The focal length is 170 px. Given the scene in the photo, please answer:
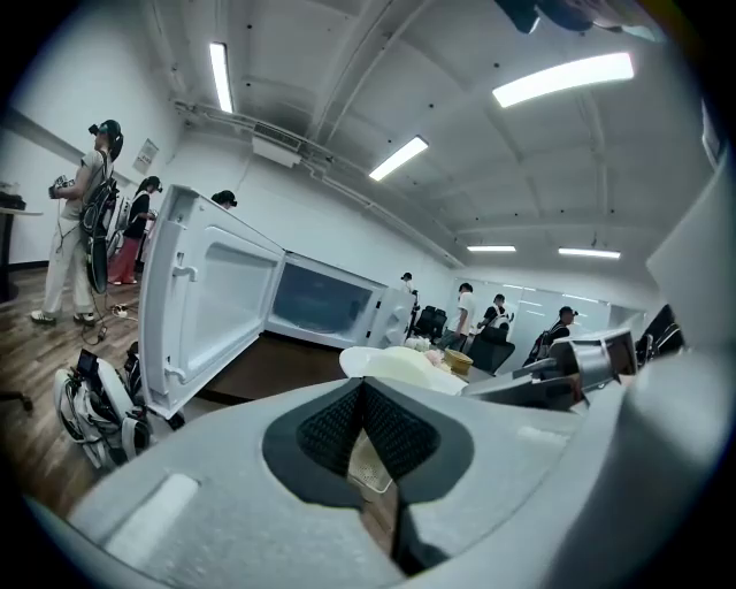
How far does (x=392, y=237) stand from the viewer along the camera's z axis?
4.40 metres

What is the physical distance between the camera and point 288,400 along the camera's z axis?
0.07 m

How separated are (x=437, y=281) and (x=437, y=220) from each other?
184.7 centimetres

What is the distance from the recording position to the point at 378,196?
3.71 metres

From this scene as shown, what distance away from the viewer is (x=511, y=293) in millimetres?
3795

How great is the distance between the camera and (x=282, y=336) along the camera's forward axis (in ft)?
1.62

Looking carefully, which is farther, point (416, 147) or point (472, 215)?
point (472, 215)

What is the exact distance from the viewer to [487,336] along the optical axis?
5.565 ft

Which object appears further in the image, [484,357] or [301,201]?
[301,201]

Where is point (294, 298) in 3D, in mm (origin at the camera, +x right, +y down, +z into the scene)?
(-224, 18, 521)

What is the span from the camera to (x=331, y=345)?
0.53 meters

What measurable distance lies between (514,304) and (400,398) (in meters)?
5.21

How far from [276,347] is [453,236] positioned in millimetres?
5182

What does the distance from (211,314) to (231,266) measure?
77 mm

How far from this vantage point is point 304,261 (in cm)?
47.8

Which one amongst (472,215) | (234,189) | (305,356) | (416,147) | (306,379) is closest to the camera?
(306,379)

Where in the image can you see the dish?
(403, 365)

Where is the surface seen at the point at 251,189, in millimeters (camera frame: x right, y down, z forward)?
(-2410, -2172, 2928)
